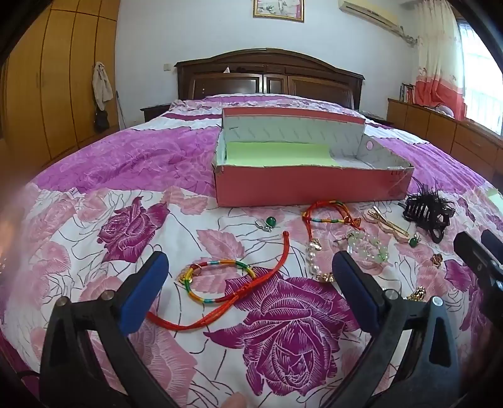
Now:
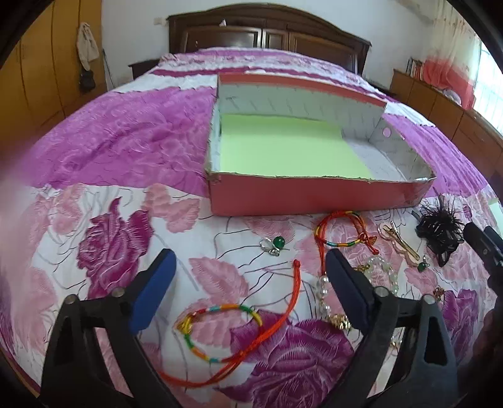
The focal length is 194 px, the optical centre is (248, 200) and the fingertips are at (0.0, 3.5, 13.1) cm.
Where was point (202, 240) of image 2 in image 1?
[208, 220]
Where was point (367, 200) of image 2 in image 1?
[348, 191]
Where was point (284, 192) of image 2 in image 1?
[272, 182]
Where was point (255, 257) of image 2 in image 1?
[251, 231]
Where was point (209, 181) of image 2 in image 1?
[215, 174]
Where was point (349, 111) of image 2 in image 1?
[334, 132]
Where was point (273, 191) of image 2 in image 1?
[263, 182]
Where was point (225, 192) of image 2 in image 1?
[227, 184]
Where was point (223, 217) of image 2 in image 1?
[226, 207]
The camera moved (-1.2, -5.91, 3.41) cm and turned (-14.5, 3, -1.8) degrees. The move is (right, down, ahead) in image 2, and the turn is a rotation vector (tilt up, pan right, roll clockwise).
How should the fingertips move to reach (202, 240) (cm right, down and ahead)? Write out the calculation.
Same point in image 1: (208, 220)
Lens distortion: small
Corrected for the turn = (208, 220) rotated by (14.5, -3, 1.8) degrees = (197, 169)
Parallax in y = 169 - 240 = -71 px
Pixels from centre = 169 - 200 = -31 px
Depth = (focal length * move down - pixels from centre * move ahead) / parallax = (194 * (-5.91) - (-31) * 3.41) / (-71) = (-1146.54 - (-105.71)) / (-71) = -1040.83 / (-71) = 14.7 cm
Right of the camera ≈ -3.6 cm
Down from the camera ≈ 3.1 cm
Offset = (right, down, depth) - fingertips = (-3.6, 3.1, 14.7) - (0.0, 3.5, 13.1) = (-3.6, -0.4, 1.6) cm
Would the fingertips close on that exact spot? no
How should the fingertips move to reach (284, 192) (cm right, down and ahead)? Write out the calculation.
Same point in image 1: (272, 182)
Lens distortion: small
Corrected for the turn = (272, 182) rotated by (14.5, -3, 1.8) degrees = (264, 131)
Parallax in y = 131 - 192 = -61 px
Pixels from centre = 131 - 200 = -69 px
Depth = (focal length * move down - pixels from centre * move ahead) / parallax = (194 * (-5.91) - (-69) * 3.41) / (-61) = (-1146.54 - (-235.29)) / (-61) = -911.25 / (-61) = 14.9 cm
Right of the camera = (x - centre x) * depth / focal length = (284 - 248) * 14.9 / 194 = 2.8 cm
Down from the camera = (y - centre y) * depth / focal length = (192 - 200) * 14.9 / 194 = -0.6 cm
Offset = (right, down, depth) - fingertips = (2.8, -0.6, 14.9) - (0.0, 3.5, 13.1) = (2.8, -4.1, 1.8) cm
Would the fingertips close on that exact spot? no
